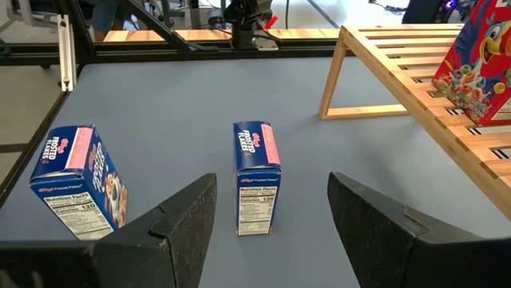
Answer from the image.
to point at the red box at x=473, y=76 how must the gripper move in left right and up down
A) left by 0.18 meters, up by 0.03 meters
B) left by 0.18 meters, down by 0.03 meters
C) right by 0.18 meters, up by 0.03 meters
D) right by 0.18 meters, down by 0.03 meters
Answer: C)
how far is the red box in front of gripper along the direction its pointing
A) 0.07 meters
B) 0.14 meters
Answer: B)
